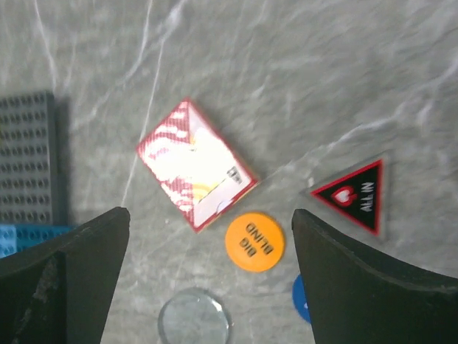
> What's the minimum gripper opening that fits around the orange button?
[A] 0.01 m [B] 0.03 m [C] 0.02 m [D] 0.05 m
D
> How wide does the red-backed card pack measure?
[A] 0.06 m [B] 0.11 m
A
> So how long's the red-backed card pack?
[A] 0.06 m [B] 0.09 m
B
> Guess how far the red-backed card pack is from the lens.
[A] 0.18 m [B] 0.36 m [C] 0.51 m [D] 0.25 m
D
